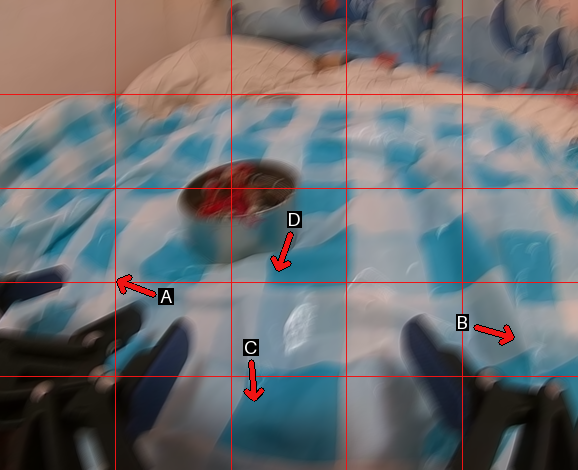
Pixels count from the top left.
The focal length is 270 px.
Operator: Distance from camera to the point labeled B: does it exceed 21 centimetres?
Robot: No
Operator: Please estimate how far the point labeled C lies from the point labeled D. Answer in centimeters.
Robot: 8.9 centimetres
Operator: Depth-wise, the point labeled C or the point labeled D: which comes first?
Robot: The point labeled C
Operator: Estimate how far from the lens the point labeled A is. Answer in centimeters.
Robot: 20.7 centimetres
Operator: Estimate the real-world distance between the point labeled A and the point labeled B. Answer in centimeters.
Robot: 29.0 centimetres
